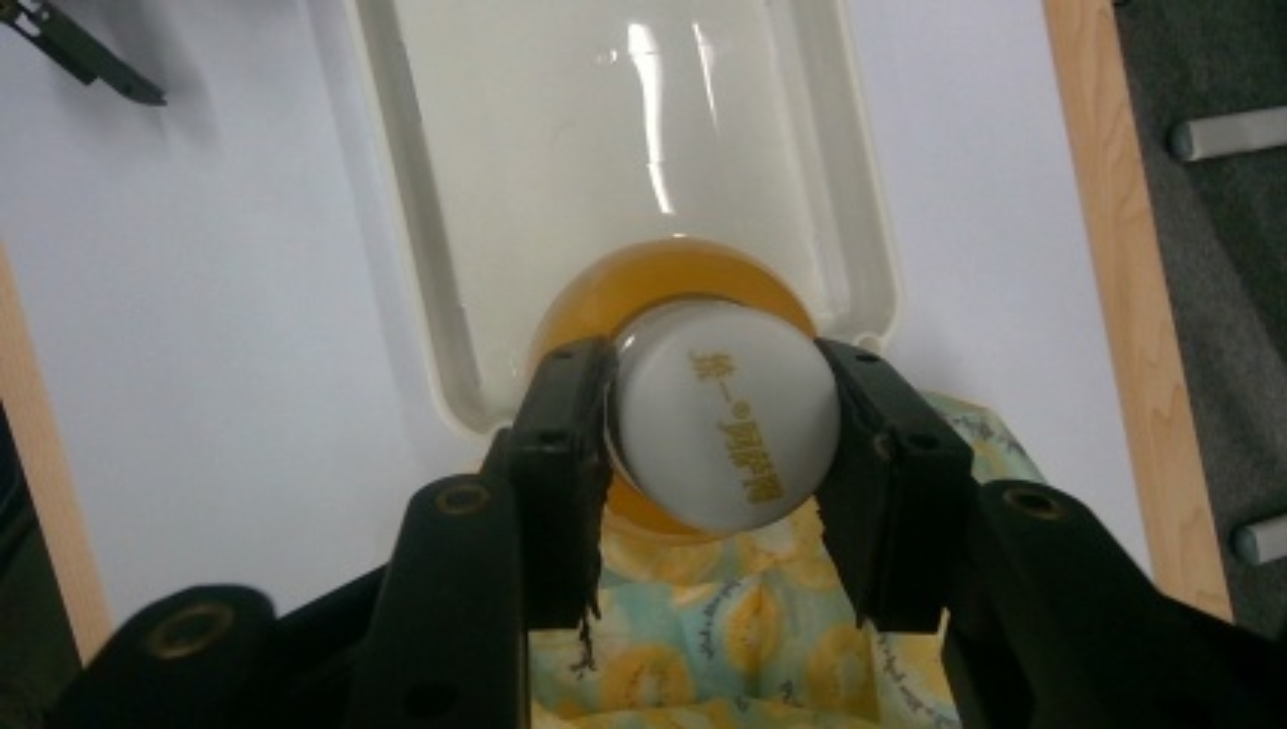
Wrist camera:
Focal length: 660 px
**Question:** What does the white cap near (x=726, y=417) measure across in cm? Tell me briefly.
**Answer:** I'd put it at 3.1 centimetres.

